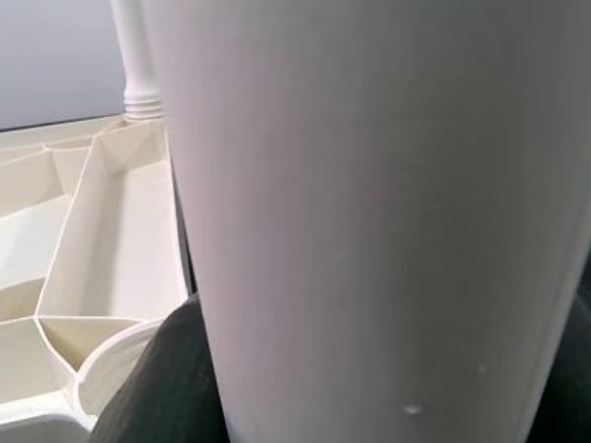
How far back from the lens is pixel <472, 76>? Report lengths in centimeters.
4.7 cm or so.
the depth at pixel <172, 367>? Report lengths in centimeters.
It's about 6.2 cm away.
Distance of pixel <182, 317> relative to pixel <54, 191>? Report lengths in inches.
Roughly 12.7 in in a straight line.
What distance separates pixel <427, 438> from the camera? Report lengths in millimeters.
About 53 mm from the camera.
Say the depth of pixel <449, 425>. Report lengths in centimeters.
Roughly 5.3 cm.
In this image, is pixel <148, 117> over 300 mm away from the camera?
Yes.
